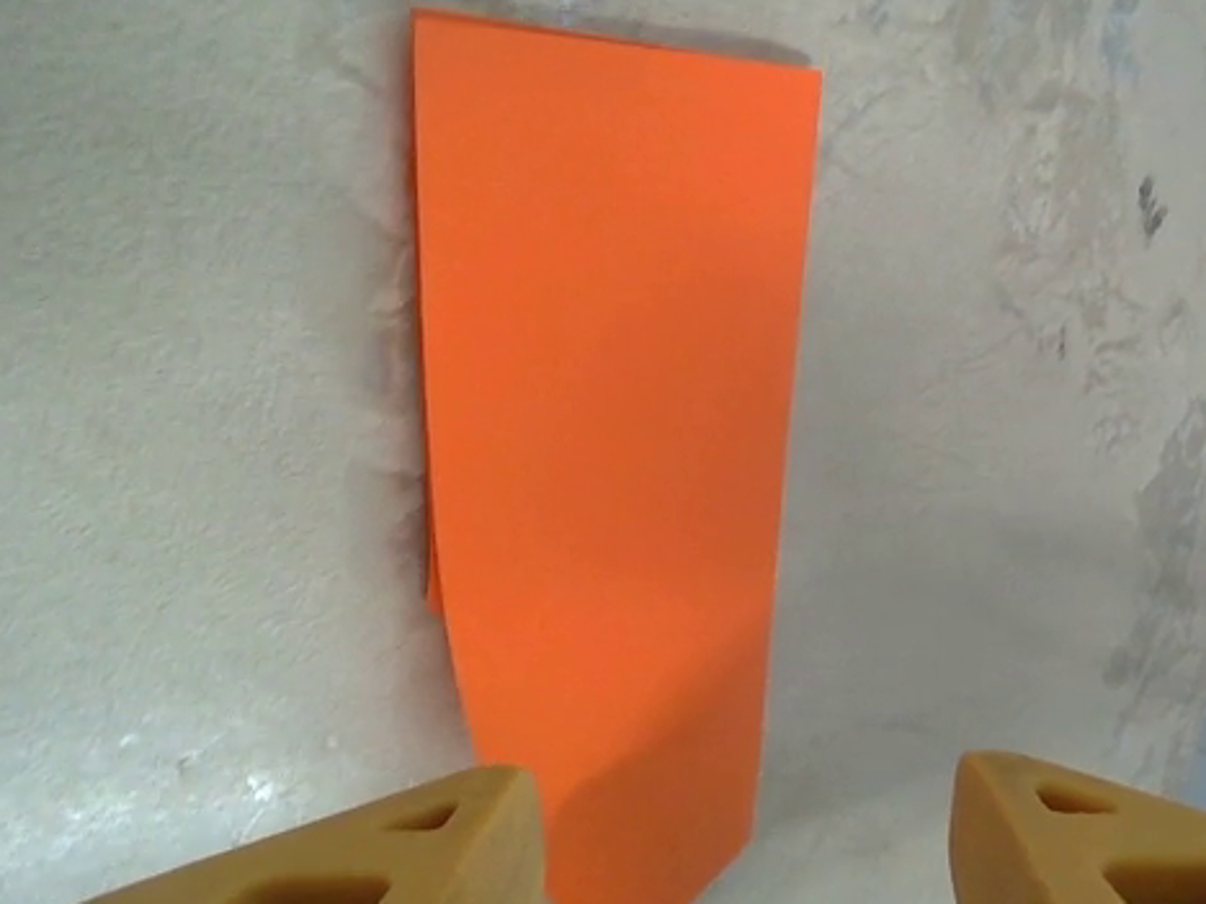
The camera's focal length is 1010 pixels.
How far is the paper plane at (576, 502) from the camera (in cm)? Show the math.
True size ≈ 16.0 cm
Endpoints: (546, 829), (619, 39)
Size in pixels = √((619 − 546)² + (829 − 39)²) = 793 px
Depth = focal length × true size / size in pixels = 1010 × 16.0 / 793 = 20.4 cm
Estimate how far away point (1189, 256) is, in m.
0.420
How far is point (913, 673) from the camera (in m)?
0.329
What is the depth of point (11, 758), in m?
0.137
